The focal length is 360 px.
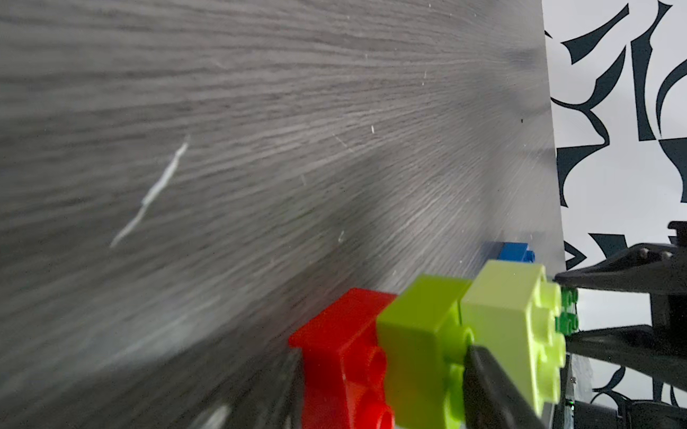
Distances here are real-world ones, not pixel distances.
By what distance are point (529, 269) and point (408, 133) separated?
2.75 inches

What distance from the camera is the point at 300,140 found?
97 mm

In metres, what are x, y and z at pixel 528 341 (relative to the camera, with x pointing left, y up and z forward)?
(-0.046, -0.029, 0.089)

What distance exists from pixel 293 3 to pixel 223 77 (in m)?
0.032

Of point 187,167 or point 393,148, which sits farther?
point 393,148

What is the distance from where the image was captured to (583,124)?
58.3cm

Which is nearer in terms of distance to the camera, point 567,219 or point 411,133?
point 411,133

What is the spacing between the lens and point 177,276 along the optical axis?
75mm

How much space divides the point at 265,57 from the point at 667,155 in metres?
0.714

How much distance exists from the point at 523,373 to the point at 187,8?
0.111 meters

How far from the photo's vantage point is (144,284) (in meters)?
0.070

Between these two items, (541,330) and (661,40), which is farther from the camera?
(661,40)

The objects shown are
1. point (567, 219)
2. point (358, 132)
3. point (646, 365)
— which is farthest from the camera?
point (567, 219)

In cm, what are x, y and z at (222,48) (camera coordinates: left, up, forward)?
(2.7, 3.5, 7.8)

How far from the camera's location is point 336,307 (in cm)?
10.9

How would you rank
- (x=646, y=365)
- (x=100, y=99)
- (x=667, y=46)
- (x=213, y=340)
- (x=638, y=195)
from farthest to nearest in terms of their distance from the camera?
(x=638, y=195)
(x=667, y=46)
(x=646, y=365)
(x=213, y=340)
(x=100, y=99)

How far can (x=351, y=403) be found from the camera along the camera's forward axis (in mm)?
89

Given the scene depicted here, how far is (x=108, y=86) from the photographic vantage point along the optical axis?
62mm

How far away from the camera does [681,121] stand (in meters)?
0.512

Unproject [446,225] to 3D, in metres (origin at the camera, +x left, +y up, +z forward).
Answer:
(-0.054, -0.005, 0.183)

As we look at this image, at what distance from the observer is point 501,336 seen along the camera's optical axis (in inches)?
3.61

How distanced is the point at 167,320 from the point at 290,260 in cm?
3.2
